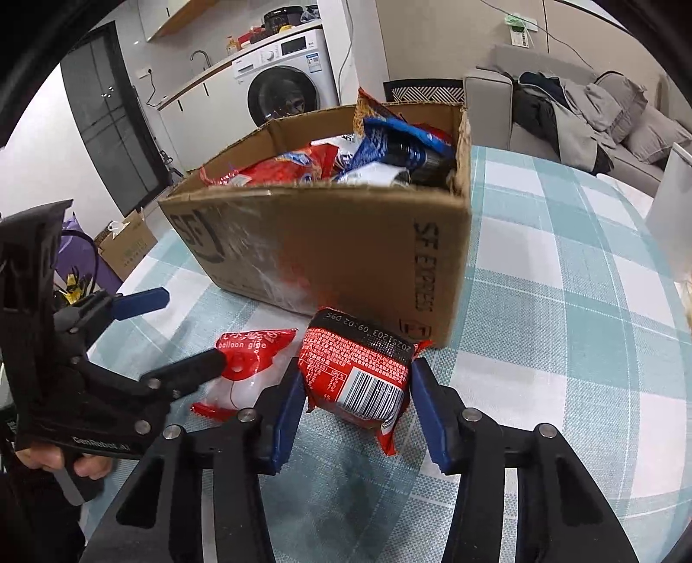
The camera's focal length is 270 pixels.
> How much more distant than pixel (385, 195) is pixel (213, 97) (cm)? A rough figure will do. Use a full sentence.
The depth of pixel (213, 97) exceeds that of pixel (385, 195) by 136cm.
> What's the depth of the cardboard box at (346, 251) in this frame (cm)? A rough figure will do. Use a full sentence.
Relative to the camera, the cardboard box at (346, 251) sits at a depth of 13cm.
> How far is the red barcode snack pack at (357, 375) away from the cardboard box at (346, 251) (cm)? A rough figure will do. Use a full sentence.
The segment joining the red barcode snack pack at (357, 375) and the cardboard box at (346, 251) has a length of 6cm.
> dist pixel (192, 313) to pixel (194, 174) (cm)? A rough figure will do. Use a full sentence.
The estimated distance from pixel (194, 174) to pixel (192, 313) is 14cm.
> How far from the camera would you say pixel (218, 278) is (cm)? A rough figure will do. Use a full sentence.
The depth of pixel (218, 278) is 23cm.
